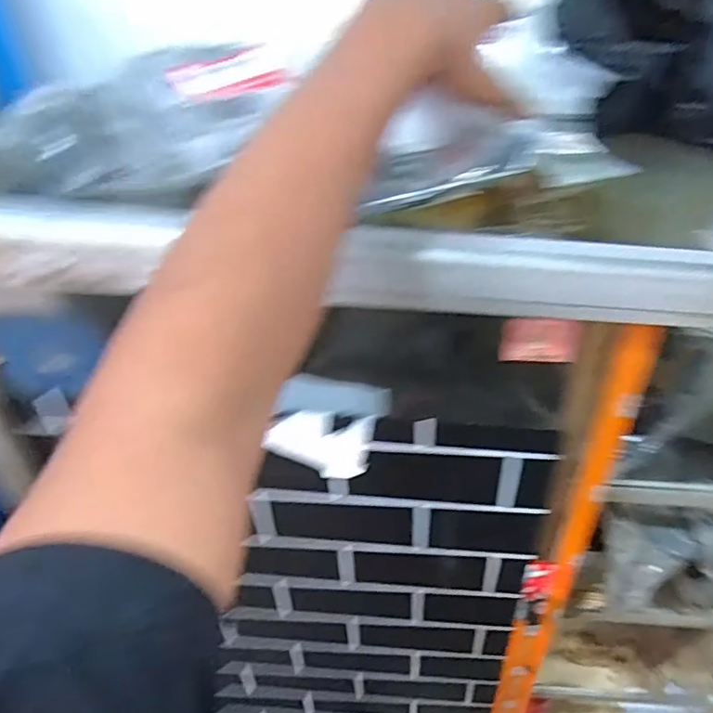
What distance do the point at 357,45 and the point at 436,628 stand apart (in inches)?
22.31

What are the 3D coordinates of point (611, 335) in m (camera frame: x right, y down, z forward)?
(0.179, -0.013, 0.380)

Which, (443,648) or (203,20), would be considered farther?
(203,20)

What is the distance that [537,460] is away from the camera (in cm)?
45.3

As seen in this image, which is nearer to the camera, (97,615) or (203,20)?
(97,615)

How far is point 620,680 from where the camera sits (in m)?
0.918

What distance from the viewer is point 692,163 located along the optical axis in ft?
1.817

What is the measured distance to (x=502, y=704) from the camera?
69.0 centimetres

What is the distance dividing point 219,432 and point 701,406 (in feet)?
1.968

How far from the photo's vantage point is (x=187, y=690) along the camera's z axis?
160 mm

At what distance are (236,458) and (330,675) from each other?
62.2 centimetres

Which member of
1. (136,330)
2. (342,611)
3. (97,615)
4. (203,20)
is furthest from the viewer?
(203,20)

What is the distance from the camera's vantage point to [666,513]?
0.567 meters

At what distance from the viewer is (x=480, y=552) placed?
1.750ft

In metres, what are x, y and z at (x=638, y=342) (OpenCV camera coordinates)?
(0.197, -0.009, 0.375)

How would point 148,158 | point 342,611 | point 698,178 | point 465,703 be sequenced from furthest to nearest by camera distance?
point 465,703
point 342,611
point 698,178
point 148,158

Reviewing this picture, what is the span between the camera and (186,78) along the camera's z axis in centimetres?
47.1

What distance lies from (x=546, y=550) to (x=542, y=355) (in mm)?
228

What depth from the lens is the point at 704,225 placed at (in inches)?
21.02

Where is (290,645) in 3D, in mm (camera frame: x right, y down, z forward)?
(-80, 364, 681)

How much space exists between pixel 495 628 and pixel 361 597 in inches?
6.26

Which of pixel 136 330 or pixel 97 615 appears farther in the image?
pixel 136 330

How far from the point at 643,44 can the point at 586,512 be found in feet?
1.332
